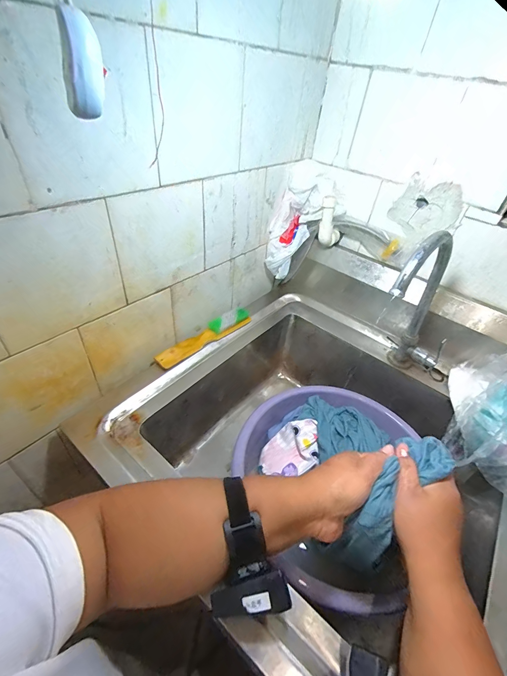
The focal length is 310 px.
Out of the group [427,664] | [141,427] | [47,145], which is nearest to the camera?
[427,664]

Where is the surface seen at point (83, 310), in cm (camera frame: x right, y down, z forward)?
(-22.1, -3.5, 40.1)

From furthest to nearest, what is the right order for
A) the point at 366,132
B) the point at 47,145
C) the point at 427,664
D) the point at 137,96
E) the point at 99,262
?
the point at 366,132
the point at 99,262
the point at 137,96
the point at 47,145
the point at 427,664

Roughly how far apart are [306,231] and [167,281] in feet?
1.035

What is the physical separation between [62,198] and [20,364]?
20.2 centimetres

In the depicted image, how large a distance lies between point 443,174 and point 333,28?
308mm

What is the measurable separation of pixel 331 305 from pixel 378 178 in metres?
0.264

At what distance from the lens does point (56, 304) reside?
14.55 inches

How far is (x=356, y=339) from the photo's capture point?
66.1cm

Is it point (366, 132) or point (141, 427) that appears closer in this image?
point (141, 427)

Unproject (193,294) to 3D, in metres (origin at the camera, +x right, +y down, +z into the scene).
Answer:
(-0.107, -0.078, 0.546)

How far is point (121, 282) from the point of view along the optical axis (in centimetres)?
42.4

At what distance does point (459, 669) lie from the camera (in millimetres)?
236

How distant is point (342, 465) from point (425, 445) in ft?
0.341

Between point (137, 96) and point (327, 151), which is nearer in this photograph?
point (137, 96)

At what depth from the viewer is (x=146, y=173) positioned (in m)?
0.407

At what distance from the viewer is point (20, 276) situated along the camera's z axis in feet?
1.060

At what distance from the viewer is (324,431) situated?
0.518 meters

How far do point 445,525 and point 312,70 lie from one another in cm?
68.1

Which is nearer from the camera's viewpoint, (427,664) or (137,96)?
(427,664)

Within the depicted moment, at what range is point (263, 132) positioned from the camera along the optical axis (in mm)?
497

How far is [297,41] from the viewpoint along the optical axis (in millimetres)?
466

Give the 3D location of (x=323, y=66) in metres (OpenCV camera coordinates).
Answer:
(0.123, -0.477, 0.532)
